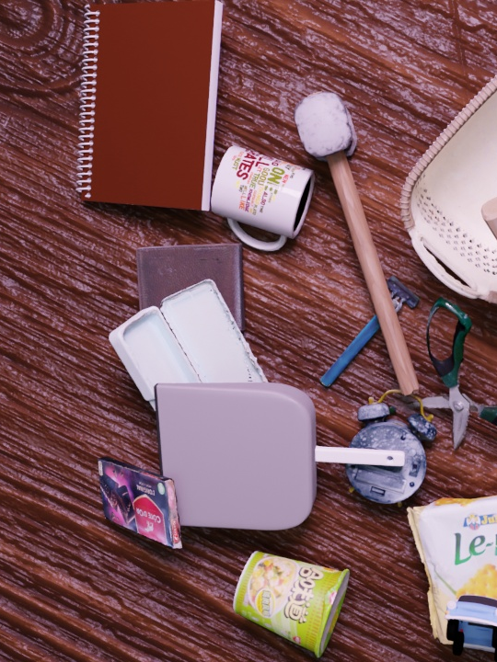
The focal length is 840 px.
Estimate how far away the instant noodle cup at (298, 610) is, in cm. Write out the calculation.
Edge pixels: (237, 584), (338, 616)
Real size ≈ 11.9 cm
Size in pixels = sqrt((338 - 237)^2 + (616 - 584)^2) = 106 px
Distance = focal length * real size / size in pixels = 840 * 11.9 / 106 = 94.3 cm
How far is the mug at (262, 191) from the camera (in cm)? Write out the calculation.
Edge pixels: (212, 183), (307, 215)
Real size ≈ 10.7 cm
Size in pixels = sqrt((307 - 212)^2 + (215 - 183)^2) = 100 px
Distance = focal length * real size / size in pixels = 840 * 10.7 / 100 = 89.9 cm
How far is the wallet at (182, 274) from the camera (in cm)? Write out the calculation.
Edge pixels: (137, 287), (243, 287)
Real size ≈ 11.7 cm
Size in pixels = 243 - 137 = 106 px
Distance = focal length * real size / size in pixels = 840 * 11.7 / 106 = 92.7 cm
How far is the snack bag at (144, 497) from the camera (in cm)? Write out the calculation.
Edge pixels: (99, 458), (180, 548)
Real size ≈ 13.3 cm
Size in pixels = sqrt((180 - 99)^2 + (548 - 458)^2) = 121 px
Distance = focal length * real size / size in pixels = 840 * 13.3 / 121 = 92.3 cm
